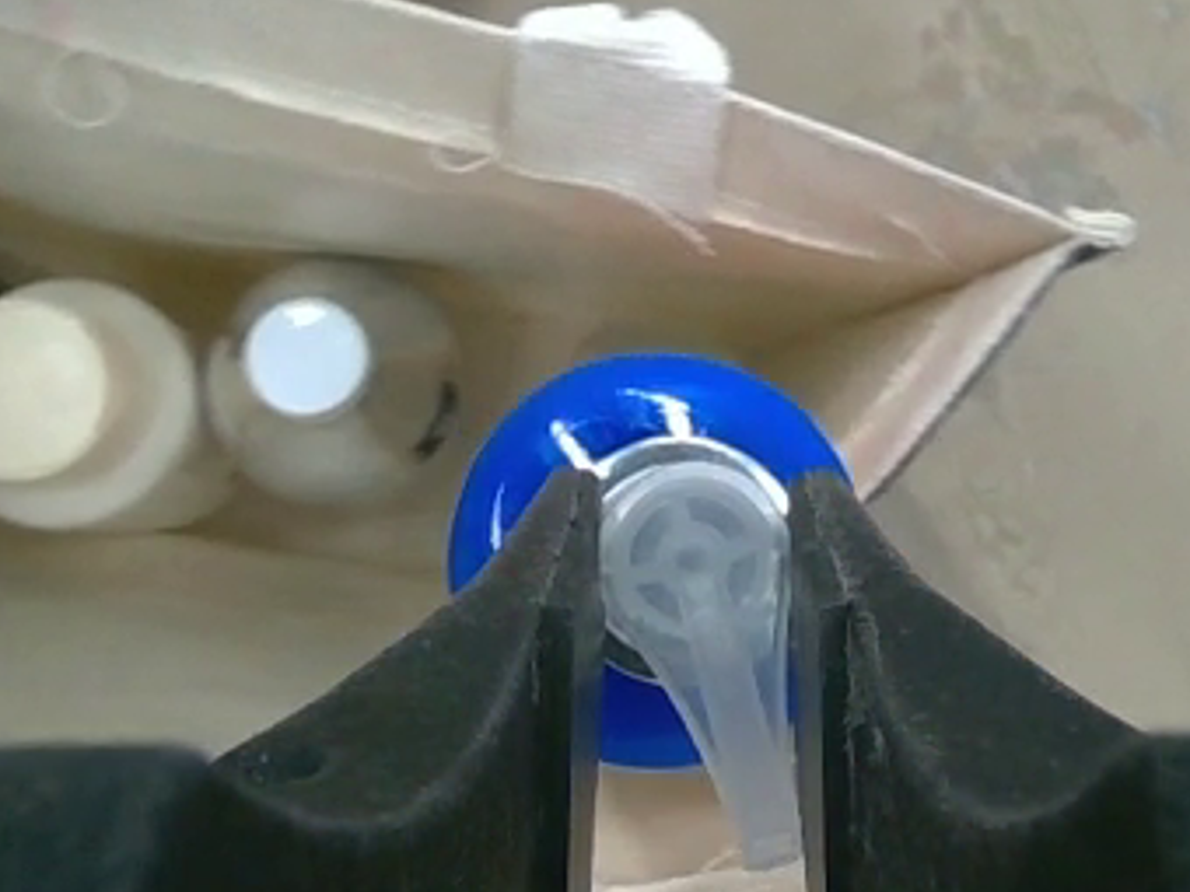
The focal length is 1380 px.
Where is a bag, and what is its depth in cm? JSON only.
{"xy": [169, 113], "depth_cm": 26.1}
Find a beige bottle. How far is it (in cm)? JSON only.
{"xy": [61, 393], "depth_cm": 35.0}
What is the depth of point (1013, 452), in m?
0.550
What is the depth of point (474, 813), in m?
0.070
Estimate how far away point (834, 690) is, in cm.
10.2
